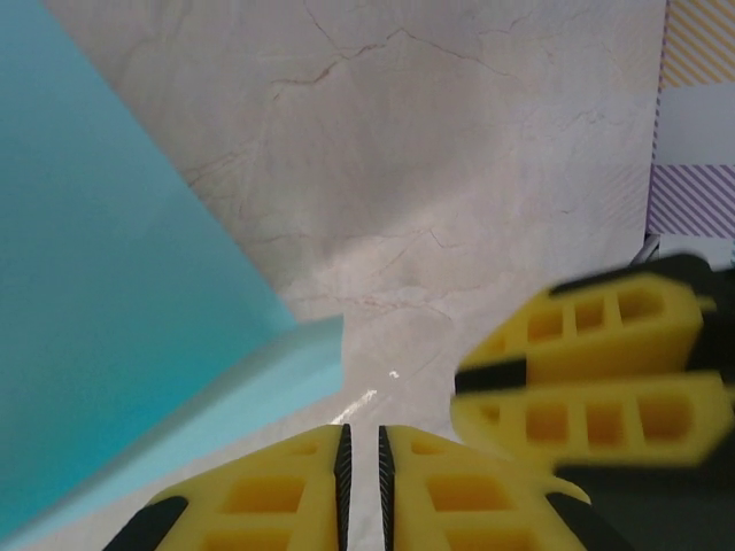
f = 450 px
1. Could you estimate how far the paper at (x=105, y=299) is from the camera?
I'd estimate 4.6 inches.
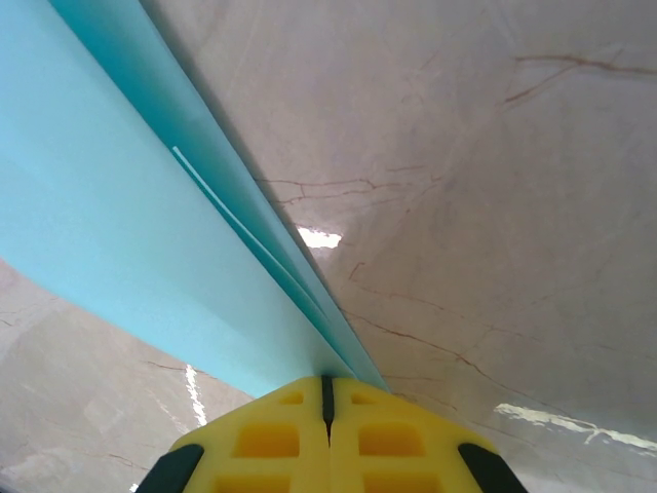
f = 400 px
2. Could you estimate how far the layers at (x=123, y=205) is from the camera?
I'd estimate 3.5 inches.
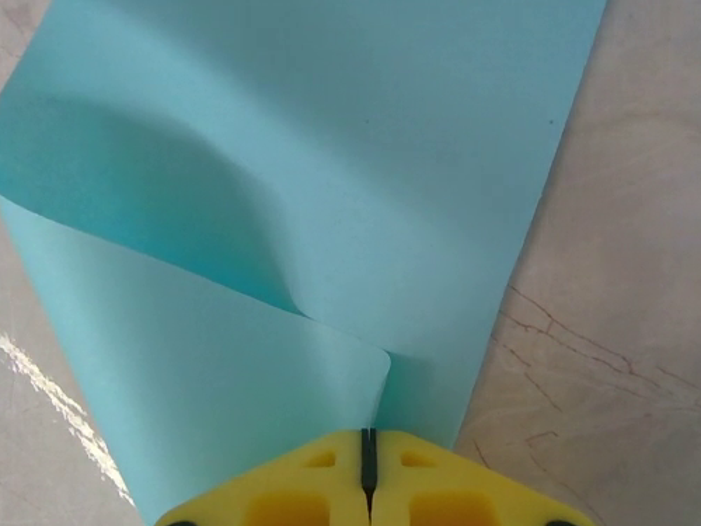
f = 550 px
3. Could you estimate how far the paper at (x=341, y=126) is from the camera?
I'd estimate 3.6 inches.
